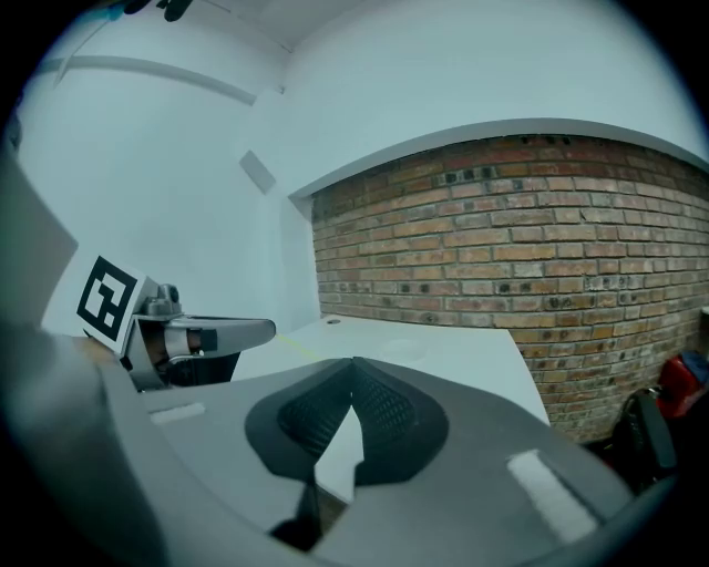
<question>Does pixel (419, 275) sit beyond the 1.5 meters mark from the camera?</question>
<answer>no</answer>
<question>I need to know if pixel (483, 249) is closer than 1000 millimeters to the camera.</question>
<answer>yes</answer>
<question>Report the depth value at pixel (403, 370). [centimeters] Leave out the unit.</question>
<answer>8.9</answer>
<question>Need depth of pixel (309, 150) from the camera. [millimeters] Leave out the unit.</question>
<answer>677</answer>
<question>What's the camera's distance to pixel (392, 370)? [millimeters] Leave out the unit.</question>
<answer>89</answer>
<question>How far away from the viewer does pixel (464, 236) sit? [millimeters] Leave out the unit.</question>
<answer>527</answer>
